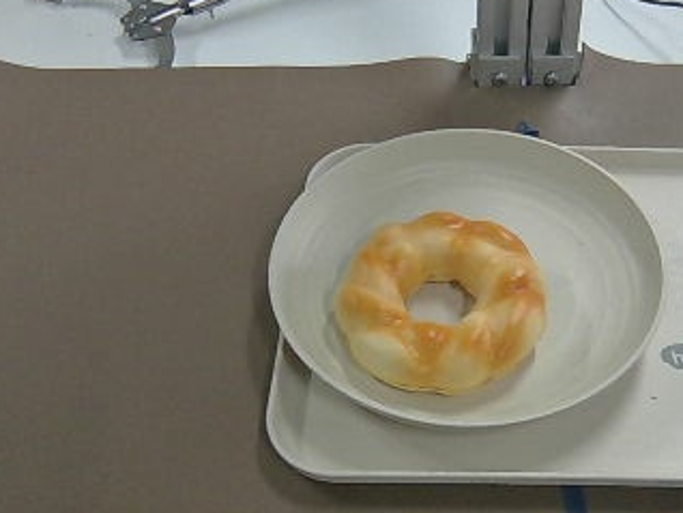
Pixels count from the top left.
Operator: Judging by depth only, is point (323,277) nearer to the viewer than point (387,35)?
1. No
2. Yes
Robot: 2.
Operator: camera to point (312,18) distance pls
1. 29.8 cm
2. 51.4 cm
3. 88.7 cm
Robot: 3.
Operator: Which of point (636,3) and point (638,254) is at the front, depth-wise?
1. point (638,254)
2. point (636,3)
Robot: 1.
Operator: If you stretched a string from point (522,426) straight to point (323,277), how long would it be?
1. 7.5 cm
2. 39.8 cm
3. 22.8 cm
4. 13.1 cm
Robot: 4.
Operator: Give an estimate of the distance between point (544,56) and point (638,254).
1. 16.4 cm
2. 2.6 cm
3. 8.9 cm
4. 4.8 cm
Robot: 1.
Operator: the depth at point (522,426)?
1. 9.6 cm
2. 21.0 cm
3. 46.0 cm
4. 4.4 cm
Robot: 3.
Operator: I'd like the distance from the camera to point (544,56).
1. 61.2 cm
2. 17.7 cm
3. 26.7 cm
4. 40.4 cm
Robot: 1.
